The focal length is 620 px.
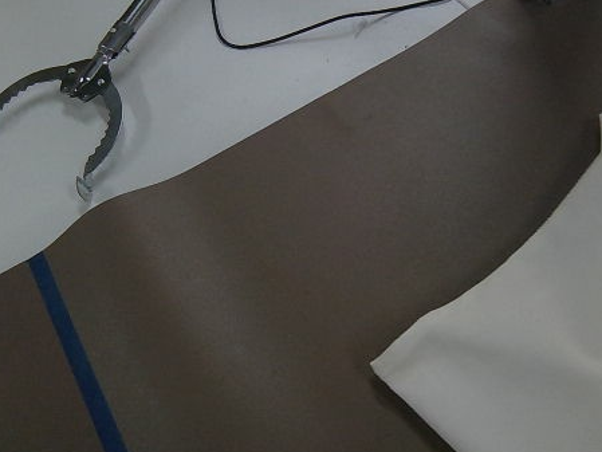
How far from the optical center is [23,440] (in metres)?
0.327

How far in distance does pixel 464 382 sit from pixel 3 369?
0.801ft

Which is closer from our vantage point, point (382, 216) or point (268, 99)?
point (382, 216)

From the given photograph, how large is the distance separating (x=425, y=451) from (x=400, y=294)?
0.265 feet

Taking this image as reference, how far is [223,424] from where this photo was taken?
0.313 meters

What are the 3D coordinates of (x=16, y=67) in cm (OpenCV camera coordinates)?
(-27.8, -15.5, 63.4)

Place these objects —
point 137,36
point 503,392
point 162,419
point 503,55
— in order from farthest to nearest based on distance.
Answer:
1. point 137,36
2. point 503,55
3. point 162,419
4. point 503,392

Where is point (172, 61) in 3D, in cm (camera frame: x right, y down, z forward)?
(-12.2, -15.7, 60.5)

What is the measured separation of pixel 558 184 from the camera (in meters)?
0.349

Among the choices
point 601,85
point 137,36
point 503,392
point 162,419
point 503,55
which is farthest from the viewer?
point 137,36

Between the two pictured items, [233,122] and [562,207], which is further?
[233,122]

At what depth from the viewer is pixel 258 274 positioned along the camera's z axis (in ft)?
1.157

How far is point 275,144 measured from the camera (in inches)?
15.67

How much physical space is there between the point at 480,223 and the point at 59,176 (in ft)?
1.221

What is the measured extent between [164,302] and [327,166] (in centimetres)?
12.4

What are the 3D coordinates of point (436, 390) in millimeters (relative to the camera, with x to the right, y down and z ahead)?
(66, 81, 301)

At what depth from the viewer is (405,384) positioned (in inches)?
12.05

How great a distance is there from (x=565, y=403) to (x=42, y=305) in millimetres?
285

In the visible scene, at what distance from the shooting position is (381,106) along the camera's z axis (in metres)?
0.399

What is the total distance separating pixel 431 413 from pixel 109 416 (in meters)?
0.162

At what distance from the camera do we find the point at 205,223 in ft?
1.233

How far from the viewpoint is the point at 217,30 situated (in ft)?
2.023

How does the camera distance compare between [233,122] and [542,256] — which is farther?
[233,122]
